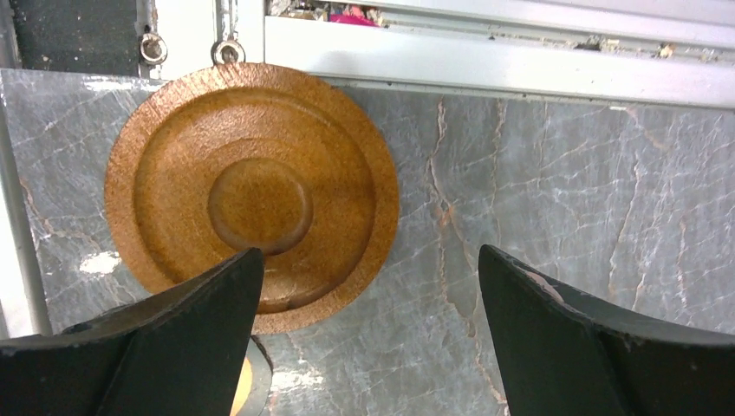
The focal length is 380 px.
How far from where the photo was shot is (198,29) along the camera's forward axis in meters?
0.15

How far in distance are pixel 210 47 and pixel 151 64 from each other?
24 millimetres

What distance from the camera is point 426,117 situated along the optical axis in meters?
0.16

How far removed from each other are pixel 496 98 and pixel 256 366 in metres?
0.16

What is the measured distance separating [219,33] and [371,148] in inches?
3.04

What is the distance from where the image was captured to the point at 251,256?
13.8cm

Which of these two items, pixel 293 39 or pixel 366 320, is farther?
pixel 366 320

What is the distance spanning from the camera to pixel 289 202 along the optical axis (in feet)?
0.49

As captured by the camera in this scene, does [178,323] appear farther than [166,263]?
No

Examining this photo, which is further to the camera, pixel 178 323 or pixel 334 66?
pixel 334 66

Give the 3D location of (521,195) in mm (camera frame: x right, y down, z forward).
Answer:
(69, -7, 175)

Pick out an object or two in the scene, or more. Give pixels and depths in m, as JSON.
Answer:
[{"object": "orange-brown disc", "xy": [251, 186], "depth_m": 0.145}]

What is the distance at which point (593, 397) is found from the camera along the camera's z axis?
0.07 m

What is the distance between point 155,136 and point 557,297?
0.445 feet

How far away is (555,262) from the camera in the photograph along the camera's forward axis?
19.0cm

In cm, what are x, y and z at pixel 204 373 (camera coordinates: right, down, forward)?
(-4.5, 4.3, 9.9)

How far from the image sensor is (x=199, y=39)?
14.8 cm

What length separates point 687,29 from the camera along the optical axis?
0.18 metres
